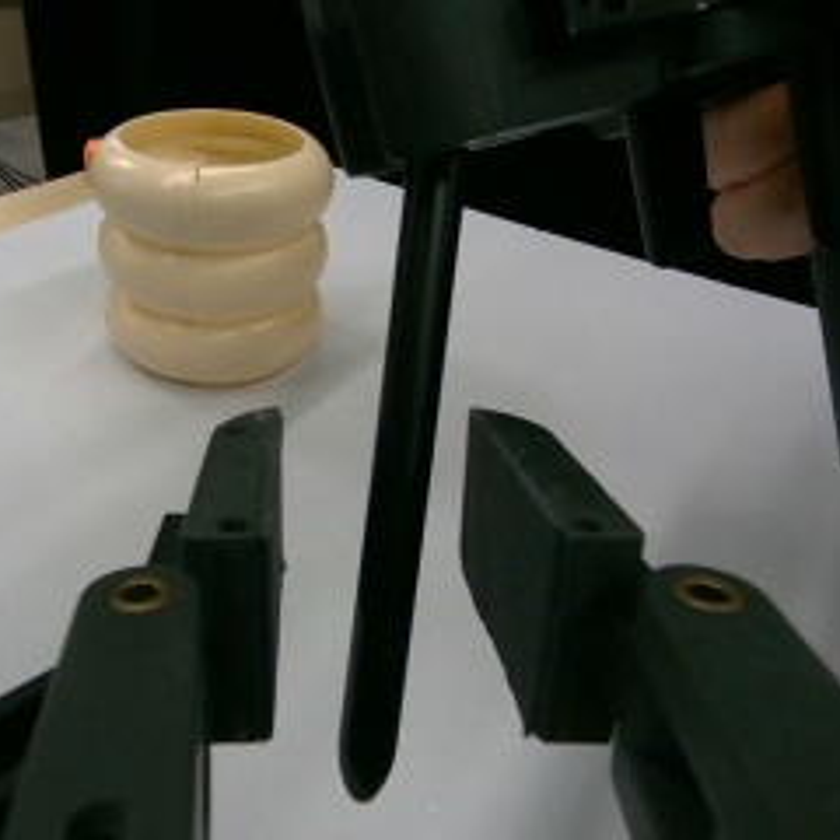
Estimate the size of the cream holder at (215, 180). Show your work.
True size: about 12.8 cm
Edges: (210, 110), (210, 383)
Size in the image = 383 - 110 = 273 px
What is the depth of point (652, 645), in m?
0.067
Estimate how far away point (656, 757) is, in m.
0.070
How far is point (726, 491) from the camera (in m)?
0.315
